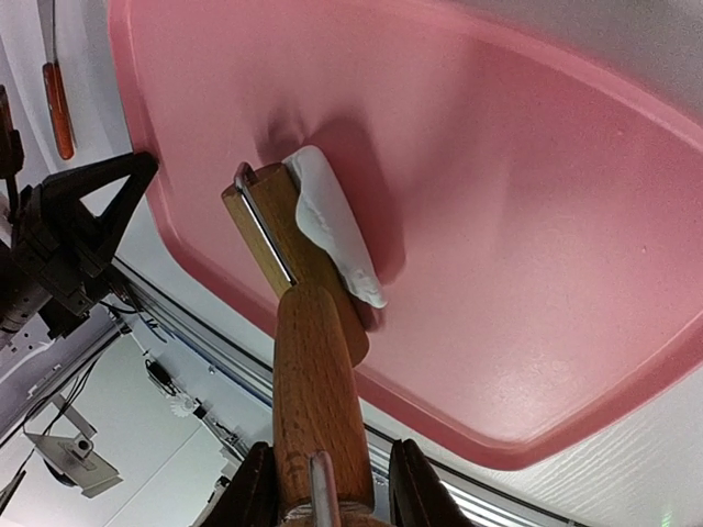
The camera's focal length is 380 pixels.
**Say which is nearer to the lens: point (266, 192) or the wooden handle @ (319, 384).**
The wooden handle @ (319, 384).

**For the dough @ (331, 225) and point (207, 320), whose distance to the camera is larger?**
Point (207, 320).

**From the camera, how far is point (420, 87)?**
106 millimeters.

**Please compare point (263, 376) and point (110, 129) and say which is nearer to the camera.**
Point (110, 129).

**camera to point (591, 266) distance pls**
106 millimeters.

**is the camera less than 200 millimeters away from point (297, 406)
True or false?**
True.

